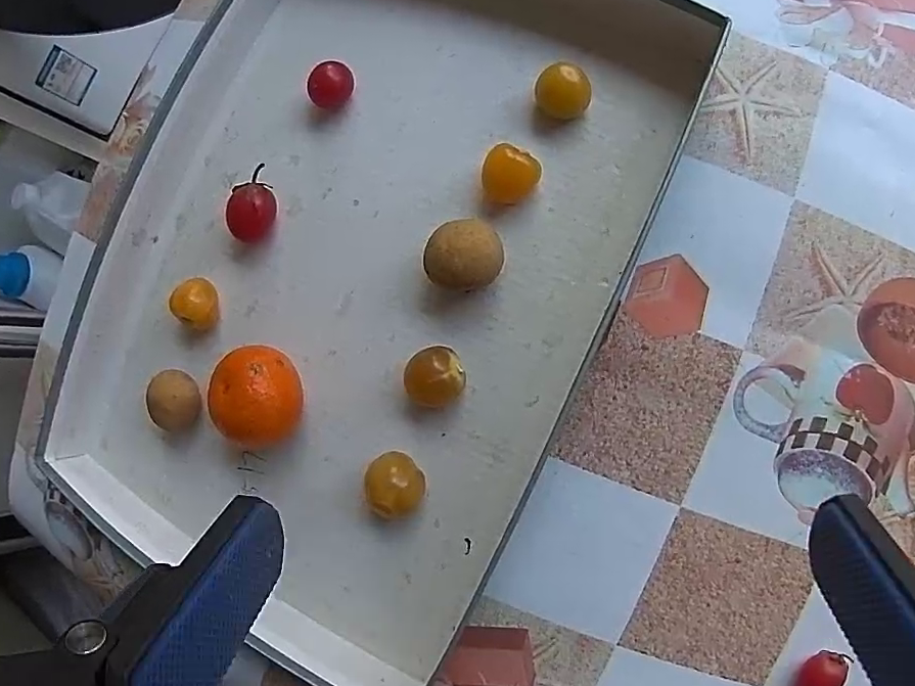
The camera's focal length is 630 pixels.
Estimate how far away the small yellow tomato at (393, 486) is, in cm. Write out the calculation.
Real size ~ 2.4 cm
Edge pixels: (378, 455), (408, 514)
Size in pixels = sqrt((408 - 378)**2 + (514 - 455)**2) = 66 px
Depth = focal length * real size / size in pixels = 630 * 2.4 / 66 = 22.9 cm
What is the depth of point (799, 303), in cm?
22.8
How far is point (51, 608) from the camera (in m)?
0.69
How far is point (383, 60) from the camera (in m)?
0.25
